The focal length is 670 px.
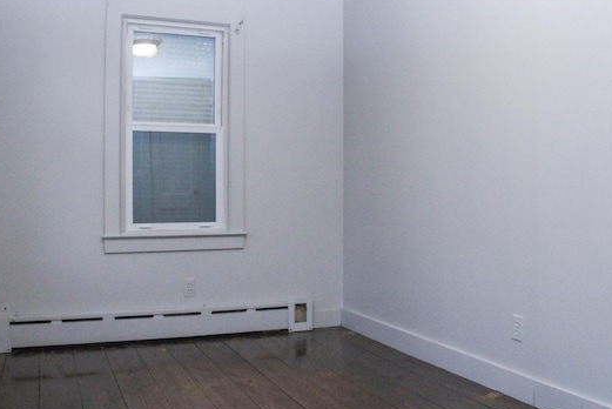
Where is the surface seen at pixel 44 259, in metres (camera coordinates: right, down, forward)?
(-1.61, 0.34, 4.15)

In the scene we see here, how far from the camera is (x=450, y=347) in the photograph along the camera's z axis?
3.65m

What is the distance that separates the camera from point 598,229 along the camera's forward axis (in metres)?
2.71

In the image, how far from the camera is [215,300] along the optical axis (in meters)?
4.55

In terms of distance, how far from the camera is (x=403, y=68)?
4083 millimetres

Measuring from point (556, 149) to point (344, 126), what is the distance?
82.6 inches

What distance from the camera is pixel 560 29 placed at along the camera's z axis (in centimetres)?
288

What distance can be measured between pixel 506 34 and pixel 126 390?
252 cm

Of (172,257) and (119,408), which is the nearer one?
(119,408)

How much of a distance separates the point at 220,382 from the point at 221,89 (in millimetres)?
2044

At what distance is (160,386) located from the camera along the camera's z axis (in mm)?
3392

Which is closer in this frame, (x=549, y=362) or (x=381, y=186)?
(x=549, y=362)

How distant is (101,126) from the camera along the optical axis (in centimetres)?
427

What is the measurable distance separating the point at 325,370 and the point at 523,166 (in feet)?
4.98

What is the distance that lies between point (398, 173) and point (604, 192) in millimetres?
1602

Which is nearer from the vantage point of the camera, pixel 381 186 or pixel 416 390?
pixel 416 390

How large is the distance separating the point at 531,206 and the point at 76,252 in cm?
273

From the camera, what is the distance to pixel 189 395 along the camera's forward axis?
3.23m

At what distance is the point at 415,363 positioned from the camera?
3.81 metres

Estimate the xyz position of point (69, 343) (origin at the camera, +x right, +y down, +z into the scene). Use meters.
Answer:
(-1.47, 0.86, 4.20)

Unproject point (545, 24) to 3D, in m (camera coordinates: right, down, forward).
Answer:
(1.06, -0.80, 2.97)
